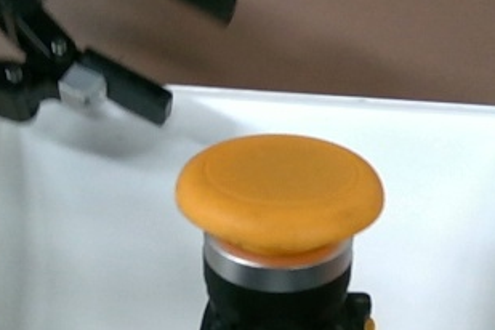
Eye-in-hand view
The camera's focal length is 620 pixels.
Report the depth value at the yellow button near <274, 194>. [mm] Number only.
Answer:
109
I'd like to know the width of the yellow button near <274, 194>. [mm] Number only.
Answer:
37
